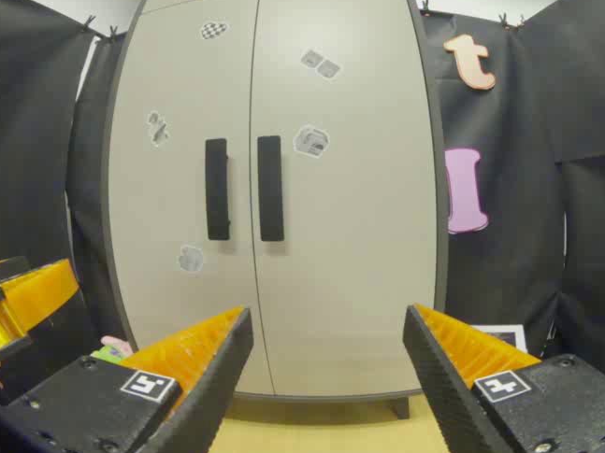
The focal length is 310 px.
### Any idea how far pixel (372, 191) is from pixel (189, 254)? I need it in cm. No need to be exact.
Best guess: 28cm.

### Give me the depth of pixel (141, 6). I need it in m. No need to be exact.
I'd estimate 0.37m.

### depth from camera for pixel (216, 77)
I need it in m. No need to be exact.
That's 0.38m.

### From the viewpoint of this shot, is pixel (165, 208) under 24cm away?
no

